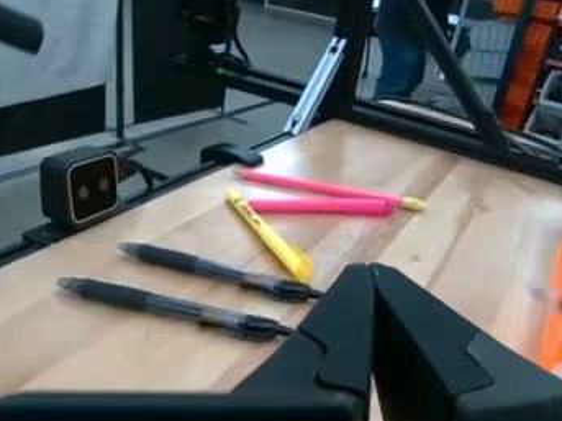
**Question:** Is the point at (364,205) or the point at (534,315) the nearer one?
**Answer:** The point at (534,315).

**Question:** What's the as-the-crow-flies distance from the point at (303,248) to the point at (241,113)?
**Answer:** 286.5cm.

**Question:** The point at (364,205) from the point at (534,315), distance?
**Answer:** 16.8cm.

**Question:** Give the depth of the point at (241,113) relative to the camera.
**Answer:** 319.5cm.

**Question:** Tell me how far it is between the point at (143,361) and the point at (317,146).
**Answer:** 37.9cm.

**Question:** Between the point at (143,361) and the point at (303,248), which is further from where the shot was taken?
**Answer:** The point at (303,248).

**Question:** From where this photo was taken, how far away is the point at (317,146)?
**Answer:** 61.1cm.

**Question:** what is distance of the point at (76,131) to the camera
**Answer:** 236.5cm.

